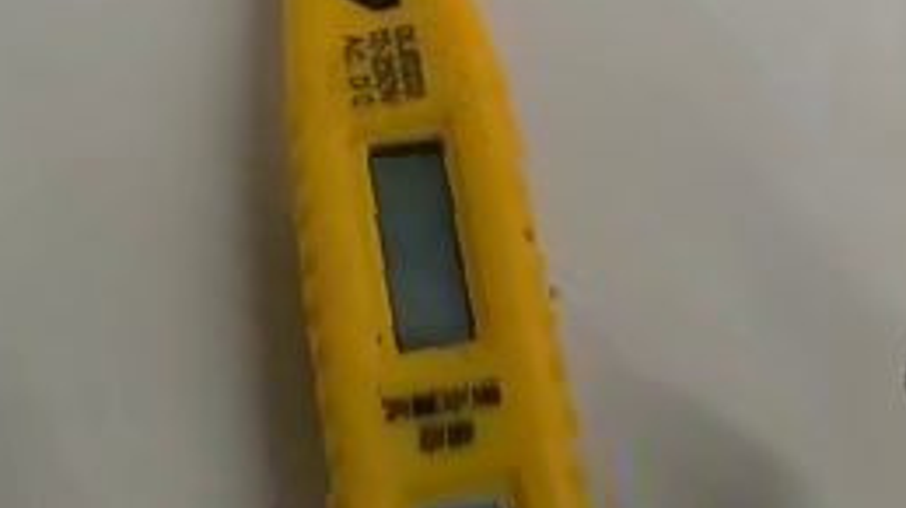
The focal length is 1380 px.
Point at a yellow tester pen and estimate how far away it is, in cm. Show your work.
Pixel: (418, 254)
Edges: (303, 241), (525, 210)
Apparent size = √((525 − 303)² + (241 − 210)²) = 224 px
Physical size ≈ 1.6 cm
Depth = focal length × physical size / apparent size = 1380 × 1.6 / 224 = 9.9 cm
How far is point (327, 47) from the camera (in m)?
0.11
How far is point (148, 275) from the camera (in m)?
0.10
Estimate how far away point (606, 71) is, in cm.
12.0
